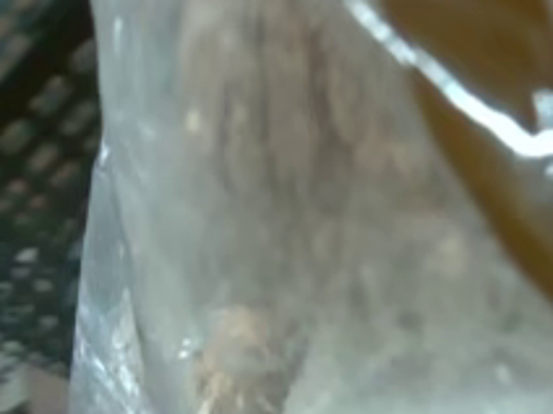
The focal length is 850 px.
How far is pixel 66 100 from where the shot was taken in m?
0.549

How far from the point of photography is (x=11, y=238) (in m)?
0.590

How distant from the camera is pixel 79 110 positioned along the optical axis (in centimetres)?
55.8

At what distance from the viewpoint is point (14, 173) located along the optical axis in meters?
0.561

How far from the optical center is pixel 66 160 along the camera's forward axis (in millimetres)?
576

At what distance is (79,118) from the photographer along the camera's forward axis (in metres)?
0.561

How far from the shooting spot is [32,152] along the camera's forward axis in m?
0.561
